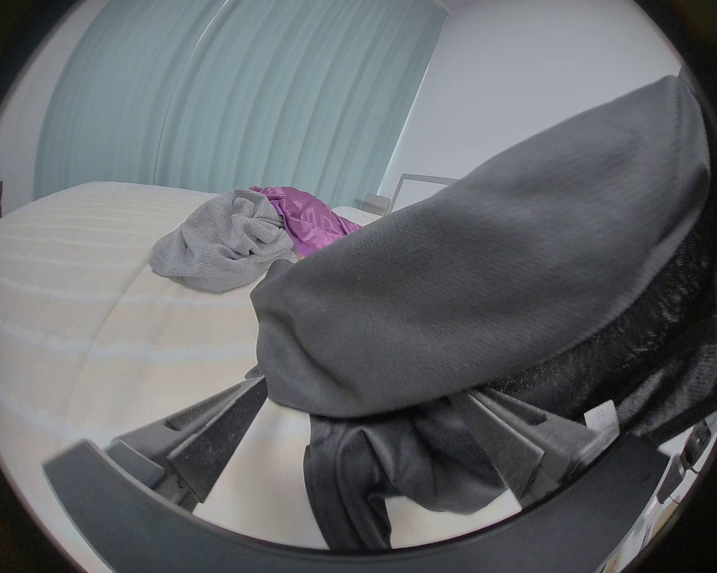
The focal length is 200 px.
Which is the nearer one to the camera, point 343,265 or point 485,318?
point 485,318

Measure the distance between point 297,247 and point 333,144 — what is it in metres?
1.328

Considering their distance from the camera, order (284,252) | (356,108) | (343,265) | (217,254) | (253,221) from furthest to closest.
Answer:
(356,108) > (284,252) > (253,221) > (217,254) > (343,265)

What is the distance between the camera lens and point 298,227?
329 mm

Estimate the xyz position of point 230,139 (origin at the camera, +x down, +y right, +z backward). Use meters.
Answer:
(-0.965, -0.834, -0.943)

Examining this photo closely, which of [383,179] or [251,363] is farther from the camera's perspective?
[383,179]

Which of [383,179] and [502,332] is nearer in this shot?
[502,332]

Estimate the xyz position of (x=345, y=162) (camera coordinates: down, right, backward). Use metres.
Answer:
(-0.965, -0.103, -1.362)

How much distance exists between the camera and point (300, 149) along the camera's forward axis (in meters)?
1.164

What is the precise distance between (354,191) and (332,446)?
1700 millimetres

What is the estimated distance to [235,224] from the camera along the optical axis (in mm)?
222

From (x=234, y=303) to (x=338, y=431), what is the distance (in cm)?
18.1

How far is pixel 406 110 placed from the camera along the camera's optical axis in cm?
125.4

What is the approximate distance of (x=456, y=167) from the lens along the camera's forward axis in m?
0.904

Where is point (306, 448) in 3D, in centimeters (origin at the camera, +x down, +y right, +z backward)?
(11.1, -3.5, -10.8)

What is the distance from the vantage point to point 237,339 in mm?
166

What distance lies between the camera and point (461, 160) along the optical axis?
2.863 feet

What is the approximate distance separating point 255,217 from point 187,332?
0.617 feet

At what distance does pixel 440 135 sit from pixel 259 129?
1.178m

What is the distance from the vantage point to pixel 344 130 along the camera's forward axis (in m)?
1.213

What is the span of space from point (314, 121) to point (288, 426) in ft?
5.274

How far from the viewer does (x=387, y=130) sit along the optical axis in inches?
51.97

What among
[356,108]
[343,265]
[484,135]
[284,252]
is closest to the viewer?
[343,265]
